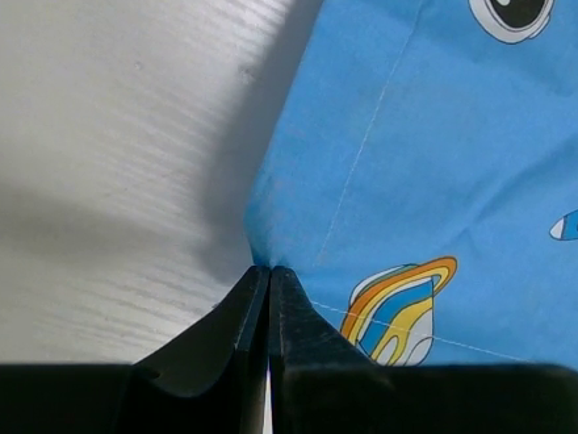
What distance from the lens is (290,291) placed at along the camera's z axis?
120 mm

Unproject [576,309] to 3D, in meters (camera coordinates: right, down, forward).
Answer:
(0.132, 0.043, 0.234)

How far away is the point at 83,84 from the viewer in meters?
0.134

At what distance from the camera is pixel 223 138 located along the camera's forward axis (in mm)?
152

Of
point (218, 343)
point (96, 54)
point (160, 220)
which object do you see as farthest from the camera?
point (160, 220)

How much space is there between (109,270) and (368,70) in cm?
9.9

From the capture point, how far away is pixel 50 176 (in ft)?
0.456

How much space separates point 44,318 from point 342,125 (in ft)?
0.352

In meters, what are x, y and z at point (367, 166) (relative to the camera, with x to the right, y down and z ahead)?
(0.026, -0.017, 0.169)

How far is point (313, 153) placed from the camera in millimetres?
160

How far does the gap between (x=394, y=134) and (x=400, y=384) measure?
14.4cm

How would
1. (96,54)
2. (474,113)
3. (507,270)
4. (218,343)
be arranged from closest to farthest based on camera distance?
(218,343)
(96,54)
(474,113)
(507,270)

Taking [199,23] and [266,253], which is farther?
[266,253]

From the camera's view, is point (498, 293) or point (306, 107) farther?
point (498, 293)

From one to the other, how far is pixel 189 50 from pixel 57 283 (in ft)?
0.253

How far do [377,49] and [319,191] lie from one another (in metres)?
0.047

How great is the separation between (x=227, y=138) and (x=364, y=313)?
83 millimetres

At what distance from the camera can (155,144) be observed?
5.74 inches

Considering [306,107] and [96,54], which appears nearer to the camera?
[96,54]

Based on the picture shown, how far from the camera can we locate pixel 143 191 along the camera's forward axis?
0.490 feet

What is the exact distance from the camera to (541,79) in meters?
0.184

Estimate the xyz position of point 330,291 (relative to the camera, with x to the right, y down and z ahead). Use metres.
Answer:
(0.014, 0.026, 0.179)

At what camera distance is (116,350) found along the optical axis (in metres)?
0.163
